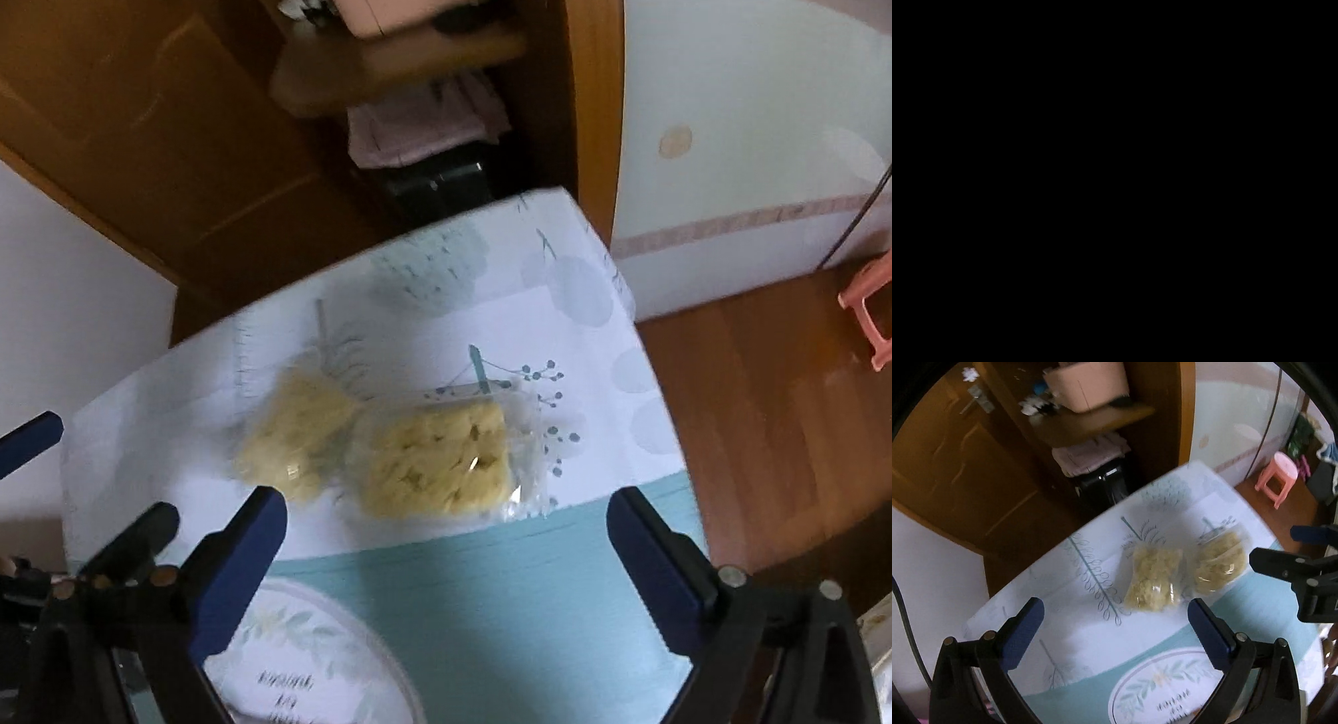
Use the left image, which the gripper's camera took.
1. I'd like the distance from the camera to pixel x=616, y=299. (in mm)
Maybe 233 mm.
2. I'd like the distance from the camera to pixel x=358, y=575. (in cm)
21.9 cm or so.
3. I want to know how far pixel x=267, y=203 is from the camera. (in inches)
It's about 43.1 in away.
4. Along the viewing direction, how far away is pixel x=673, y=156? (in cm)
Looks like 40.0 cm.
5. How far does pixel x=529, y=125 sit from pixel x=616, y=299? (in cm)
~40.3 cm
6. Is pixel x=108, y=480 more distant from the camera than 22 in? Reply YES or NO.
NO
